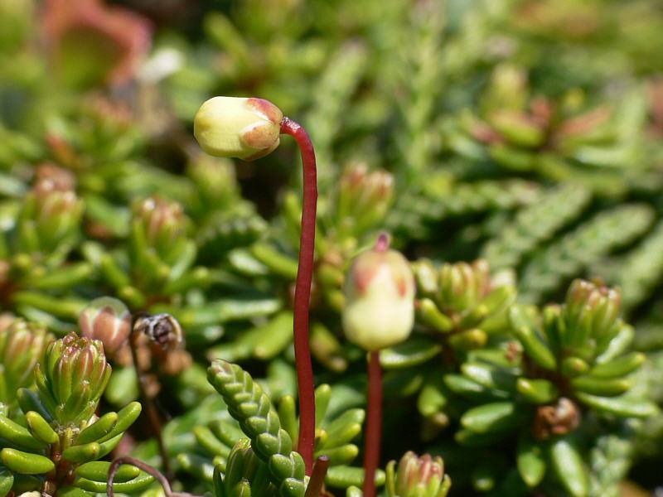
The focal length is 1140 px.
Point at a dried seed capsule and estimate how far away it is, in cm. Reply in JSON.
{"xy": [160, 330], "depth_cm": 6.6}
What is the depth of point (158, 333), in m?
0.07
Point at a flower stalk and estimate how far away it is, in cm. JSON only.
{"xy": [256, 143], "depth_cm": 5.8}
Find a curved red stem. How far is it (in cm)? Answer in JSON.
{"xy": [306, 291], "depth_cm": 6.1}
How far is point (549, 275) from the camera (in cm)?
8.4
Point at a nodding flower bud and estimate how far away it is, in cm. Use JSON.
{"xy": [379, 298], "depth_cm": 5.9}
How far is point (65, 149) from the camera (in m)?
0.09
